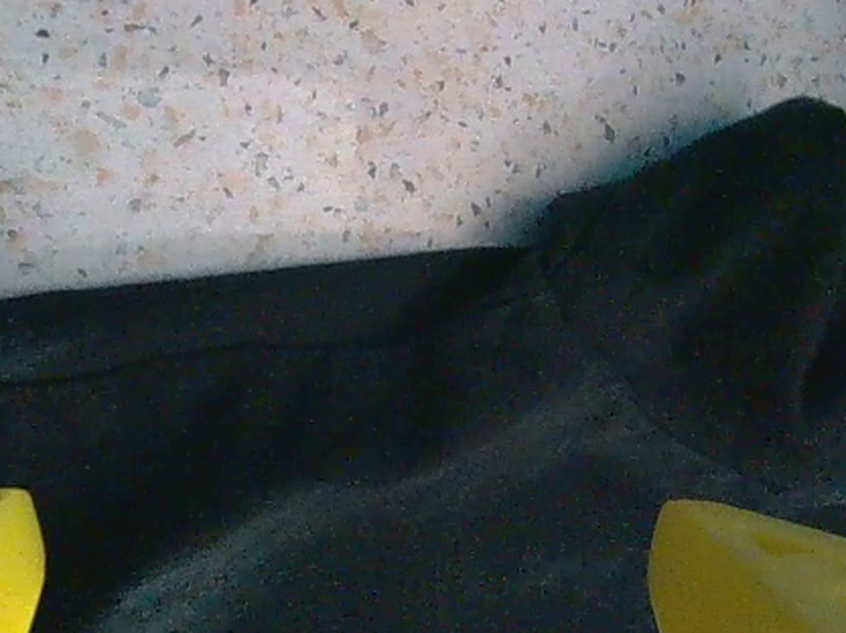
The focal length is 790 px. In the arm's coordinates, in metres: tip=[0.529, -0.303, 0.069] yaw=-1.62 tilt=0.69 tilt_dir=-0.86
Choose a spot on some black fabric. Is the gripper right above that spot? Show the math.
Black fabric: pixel (347, 498)
Going straight down, the gripper lands at: (203, 446)
Gap right in the picture ≈ 0.027 m
Gap up in the picture ≈ -0.013 m
Picture right, in the arm's axes = (cos(yaw), sin(yaw)) = (cos(-1.62), sin(-1.62)) = (-0.049, -0.999)
Picture up, in the arm's axes = (-sin(yaw), cos(yaw)) = (0.999, -0.049)
Move = gap right · picture right + gap up · picture up = 0.027 · (-0.049, -0.999) + (-0.013) · (0.999, -0.049) = (-0.014, -0.026) m
New position = tip + move = (0.529, -0.303) + (-0.014, -0.026) = (0.515, -0.329) m
Length of the move = √((-0.014)² + (-0.026)²) = 0.030 m
Lined up (within 0.02 m)? 0.030 ≥ 0.02, so no
